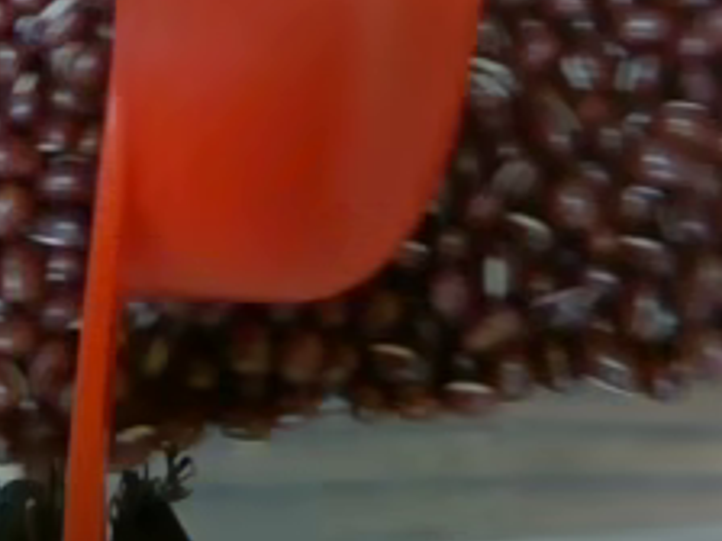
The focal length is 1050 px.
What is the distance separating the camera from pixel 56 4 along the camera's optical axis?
0.114m

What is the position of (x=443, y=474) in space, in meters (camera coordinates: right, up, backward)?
(0.012, -0.032, -0.179)

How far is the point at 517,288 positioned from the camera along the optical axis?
0.135 m

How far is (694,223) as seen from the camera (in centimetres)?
13.6

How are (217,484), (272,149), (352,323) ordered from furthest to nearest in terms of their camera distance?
1. (217,484)
2. (352,323)
3. (272,149)

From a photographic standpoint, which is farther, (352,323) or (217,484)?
(217,484)

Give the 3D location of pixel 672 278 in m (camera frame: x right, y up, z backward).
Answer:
(0.035, 0.000, -0.135)

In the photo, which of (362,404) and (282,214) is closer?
(282,214)

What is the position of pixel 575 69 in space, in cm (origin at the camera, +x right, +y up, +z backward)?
(2.6, 2.6, -14.0)

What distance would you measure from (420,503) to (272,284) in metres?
0.082

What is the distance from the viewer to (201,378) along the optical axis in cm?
12.7

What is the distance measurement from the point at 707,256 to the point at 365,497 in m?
0.070

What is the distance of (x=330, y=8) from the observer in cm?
9.5

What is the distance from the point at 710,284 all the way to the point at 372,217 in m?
0.048

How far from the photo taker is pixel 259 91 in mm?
95

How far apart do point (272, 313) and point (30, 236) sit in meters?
0.031

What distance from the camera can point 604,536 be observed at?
184 mm

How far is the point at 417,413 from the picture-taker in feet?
0.446

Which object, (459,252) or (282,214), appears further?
(459,252)

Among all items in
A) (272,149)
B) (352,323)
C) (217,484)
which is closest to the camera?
(272,149)

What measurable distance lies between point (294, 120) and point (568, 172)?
5.1 centimetres

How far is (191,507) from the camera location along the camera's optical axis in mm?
174
